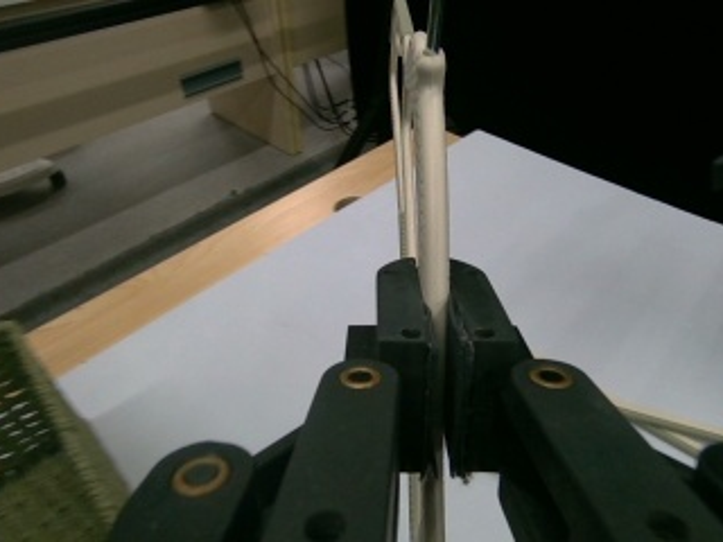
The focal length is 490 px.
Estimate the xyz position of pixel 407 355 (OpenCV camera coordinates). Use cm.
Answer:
(0.7, 1.3, 7.7)

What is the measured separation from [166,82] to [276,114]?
1.517 ft

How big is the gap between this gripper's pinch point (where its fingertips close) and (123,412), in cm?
36.7

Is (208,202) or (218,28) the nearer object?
(218,28)

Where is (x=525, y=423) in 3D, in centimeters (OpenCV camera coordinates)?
(2.2, 2.1, 6.6)

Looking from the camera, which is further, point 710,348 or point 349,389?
point 710,348

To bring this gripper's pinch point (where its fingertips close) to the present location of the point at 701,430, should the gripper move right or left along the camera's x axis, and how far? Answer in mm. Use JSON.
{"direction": "right", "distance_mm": 247}

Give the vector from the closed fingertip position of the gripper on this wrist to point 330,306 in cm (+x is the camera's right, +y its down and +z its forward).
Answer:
(-4.2, 2.6, 36.5)

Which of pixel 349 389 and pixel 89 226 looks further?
pixel 89 226

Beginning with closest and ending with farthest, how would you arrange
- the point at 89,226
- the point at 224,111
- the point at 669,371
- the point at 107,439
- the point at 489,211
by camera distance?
the point at 107,439
the point at 669,371
the point at 489,211
the point at 89,226
the point at 224,111

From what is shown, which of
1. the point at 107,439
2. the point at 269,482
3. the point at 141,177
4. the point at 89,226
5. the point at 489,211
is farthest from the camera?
the point at 141,177

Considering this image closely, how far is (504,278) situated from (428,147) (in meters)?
0.434

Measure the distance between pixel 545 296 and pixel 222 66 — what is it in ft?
4.503

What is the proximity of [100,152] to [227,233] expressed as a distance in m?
1.607

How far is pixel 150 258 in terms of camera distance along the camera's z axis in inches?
57.38

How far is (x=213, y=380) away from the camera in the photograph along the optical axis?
419 millimetres

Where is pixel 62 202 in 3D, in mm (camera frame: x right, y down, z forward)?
(-1005, -232, 1667)

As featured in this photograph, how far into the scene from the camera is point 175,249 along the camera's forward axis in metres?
1.484

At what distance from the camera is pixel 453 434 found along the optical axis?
0.083 meters

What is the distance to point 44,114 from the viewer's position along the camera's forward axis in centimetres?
124.2

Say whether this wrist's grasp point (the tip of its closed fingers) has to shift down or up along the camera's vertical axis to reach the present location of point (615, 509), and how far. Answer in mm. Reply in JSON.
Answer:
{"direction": "down", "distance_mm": 16}

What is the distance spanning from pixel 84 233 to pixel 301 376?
4.601 ft

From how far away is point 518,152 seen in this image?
2.246ft

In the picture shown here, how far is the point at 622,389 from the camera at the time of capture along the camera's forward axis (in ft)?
1.312

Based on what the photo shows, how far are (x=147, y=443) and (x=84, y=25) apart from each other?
0.877 m

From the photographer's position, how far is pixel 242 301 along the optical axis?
48.6 centimetres

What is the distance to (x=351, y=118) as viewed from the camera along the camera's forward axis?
199.8 cm
